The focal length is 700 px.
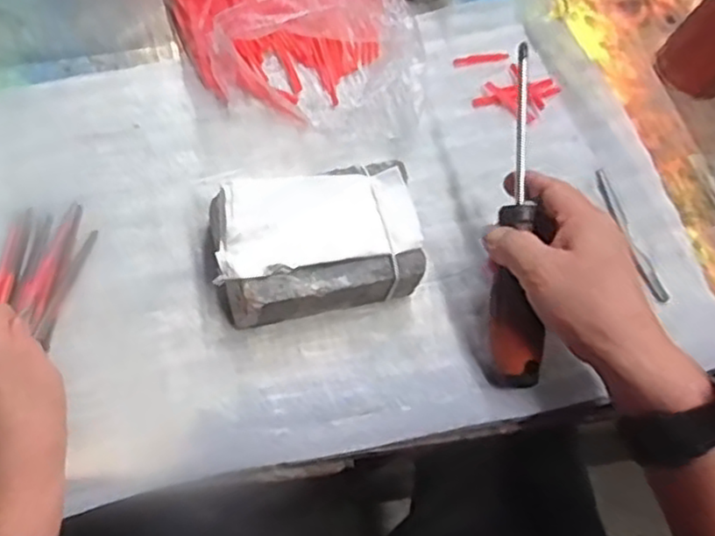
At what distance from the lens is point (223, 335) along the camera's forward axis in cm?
42.0

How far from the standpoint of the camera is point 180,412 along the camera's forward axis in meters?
0.387

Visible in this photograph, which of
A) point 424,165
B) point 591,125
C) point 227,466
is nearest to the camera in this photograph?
point 227,466

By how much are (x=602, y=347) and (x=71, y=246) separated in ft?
1.018

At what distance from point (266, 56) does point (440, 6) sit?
0.164 m

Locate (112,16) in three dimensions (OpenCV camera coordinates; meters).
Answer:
(-0.191, -0.195, 0.517)

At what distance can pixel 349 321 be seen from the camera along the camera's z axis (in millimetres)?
448

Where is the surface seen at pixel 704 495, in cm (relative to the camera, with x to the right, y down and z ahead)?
(16.0, 11.0, 37.9)

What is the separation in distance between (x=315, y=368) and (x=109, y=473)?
136mm

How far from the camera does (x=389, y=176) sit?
45.3 centimetres

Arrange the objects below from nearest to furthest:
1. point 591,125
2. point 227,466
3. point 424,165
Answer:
1. point 227,466
2. point 424,165
3. point 591,125

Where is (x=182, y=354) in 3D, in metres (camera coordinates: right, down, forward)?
(-0.107, 0.052, 0.408)

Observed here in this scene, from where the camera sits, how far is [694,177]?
1.884ft

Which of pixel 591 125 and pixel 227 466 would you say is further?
pixel 591 125

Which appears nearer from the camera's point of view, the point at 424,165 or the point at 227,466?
the point at 227,466

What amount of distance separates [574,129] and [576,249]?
7.30 inches

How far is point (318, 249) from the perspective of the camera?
0.423 meters

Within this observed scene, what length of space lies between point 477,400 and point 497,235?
0.324 ft

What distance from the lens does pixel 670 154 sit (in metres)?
0.581

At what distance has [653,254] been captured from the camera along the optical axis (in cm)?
53.5

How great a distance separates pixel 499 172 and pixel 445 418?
189 mm

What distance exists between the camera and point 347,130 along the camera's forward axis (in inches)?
19.98
